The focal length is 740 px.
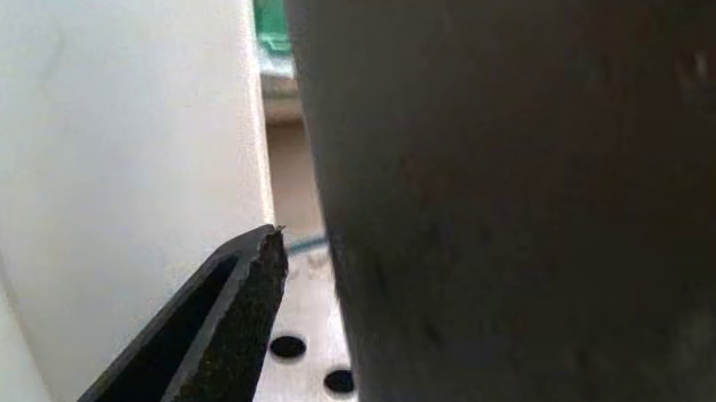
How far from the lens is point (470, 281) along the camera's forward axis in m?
0.08

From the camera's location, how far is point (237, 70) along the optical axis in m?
0.15

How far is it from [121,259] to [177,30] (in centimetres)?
4.0

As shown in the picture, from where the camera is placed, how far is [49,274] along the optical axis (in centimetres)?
12.2

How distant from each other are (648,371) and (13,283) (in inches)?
3.57

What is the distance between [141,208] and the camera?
0.14m

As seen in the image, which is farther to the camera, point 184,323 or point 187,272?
point 187,272

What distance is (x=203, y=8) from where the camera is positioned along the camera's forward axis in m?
0.14

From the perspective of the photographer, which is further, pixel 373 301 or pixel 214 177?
pixel 214 177

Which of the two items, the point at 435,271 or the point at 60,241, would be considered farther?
the point at 60,241

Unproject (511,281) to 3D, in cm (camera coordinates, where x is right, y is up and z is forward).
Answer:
(1.6, -0.8, 7.3)

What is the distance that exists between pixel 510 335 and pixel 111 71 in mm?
76

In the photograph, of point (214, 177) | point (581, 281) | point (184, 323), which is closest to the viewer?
point (581, 281)

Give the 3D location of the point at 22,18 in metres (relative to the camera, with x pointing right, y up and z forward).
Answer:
(-0.042, 0.023, 0.105)

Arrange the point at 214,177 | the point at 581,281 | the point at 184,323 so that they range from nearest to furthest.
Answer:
the point at 581,281, the point at 184,323, the point at 214,177

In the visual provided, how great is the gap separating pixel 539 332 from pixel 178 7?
0.09 m

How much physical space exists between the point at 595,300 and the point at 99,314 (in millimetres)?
94

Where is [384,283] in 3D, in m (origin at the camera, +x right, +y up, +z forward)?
(0.003, -0.010, 0.087)

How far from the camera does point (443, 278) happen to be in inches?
3.07

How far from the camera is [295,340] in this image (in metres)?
0.18

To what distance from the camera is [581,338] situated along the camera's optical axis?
74 millimetres

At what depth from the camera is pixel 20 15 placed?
10.5cm
